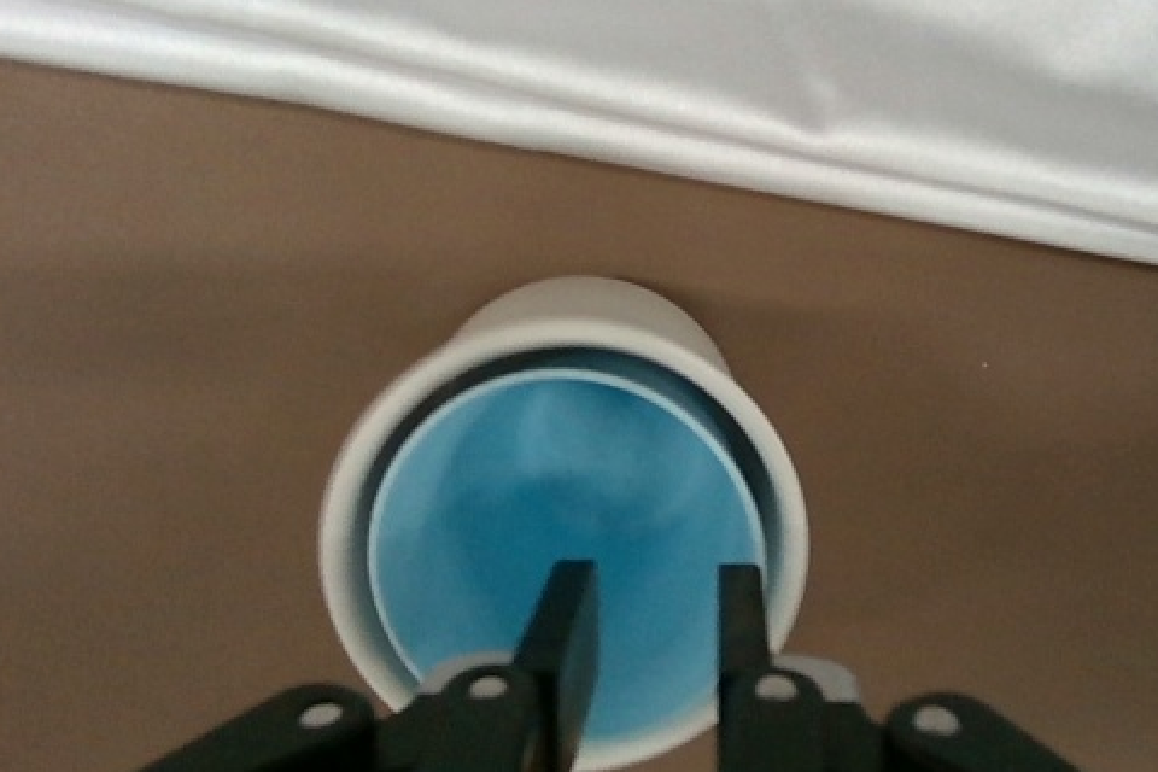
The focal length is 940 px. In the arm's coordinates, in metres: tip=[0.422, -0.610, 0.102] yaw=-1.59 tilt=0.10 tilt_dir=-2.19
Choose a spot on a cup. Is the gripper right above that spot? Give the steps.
Cup: at (580, 425)
Spot straight below the gripper: (649, 493)
Error right in the picture ≈ -0.017 m
Error up in the picture ≈ 0.017 m
Picture right, in the arm's axes = (cos(yaw), sin(yaw)) = (cos(-1.59), sin(-1.59)) = (-0.019, -1.000)
Picture up, in the arm's axes = (-sin(yaw), cos(yaw)) = (1.000, -0.019)
Move = error right × picture right + error up × picture up = -0.017 × (-0.019, -1.000) + 0.017 × (1.000, -0.019) = (0.017, 0.017) m
New position = tip + move = (0.422, -0.610) + (0.017, 0.017) = (0.439, -0.593) m
Distance to move = √(0.017² + 0.017²) = 0.024 m
Lined up (within 0.02 m)? 0.024 ≥ 0.02, so no
